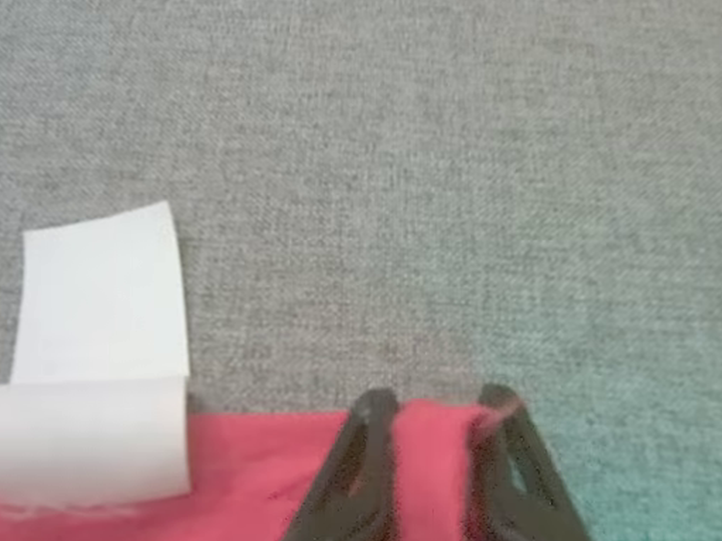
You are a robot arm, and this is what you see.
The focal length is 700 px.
Between point (106, 413) and point (41, 293), the one lying at greater depth is point (41, 293).
Relative to the camera, point (122, 423) sits at a depth of 0.094 meters.
The Euclidean distance from point (106, 413) to point (539, 206) measures 0.079 meters.
The camera sees point (661, 110) at a depth of 0.138 meters.
Point (283, 134) is at a depth of 0.134 meters.
For point (72, 500) versus point (539, 206), the deeper object is point (539, 206).
